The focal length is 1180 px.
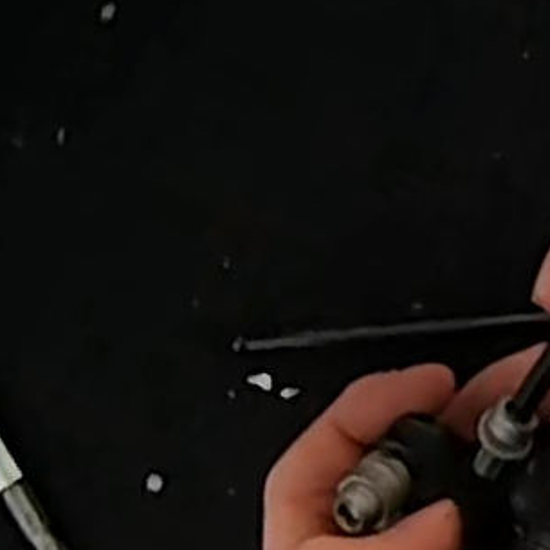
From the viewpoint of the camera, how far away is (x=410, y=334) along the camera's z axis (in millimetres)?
304

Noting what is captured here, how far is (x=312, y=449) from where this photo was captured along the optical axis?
0.824 feet

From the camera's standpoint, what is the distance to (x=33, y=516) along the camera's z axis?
30.3 centimetres

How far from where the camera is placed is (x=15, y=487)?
0.30m

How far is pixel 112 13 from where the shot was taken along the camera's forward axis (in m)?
0.33

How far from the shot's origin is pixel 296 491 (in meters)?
0.25

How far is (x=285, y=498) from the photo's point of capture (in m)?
0.25

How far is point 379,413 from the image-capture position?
24.6 cm
